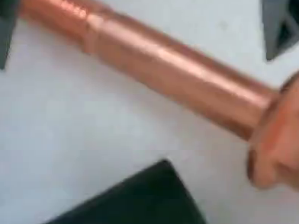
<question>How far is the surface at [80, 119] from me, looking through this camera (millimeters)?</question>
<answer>140</answer>
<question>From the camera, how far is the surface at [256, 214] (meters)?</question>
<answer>0.163</answer>
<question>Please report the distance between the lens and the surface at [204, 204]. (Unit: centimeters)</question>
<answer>16.0</answer>
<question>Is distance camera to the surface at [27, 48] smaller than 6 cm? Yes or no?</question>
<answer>no</answer>
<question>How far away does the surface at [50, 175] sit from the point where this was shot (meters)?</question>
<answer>0.150</answer>
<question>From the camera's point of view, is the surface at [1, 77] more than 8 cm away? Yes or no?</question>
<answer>yes</answer>
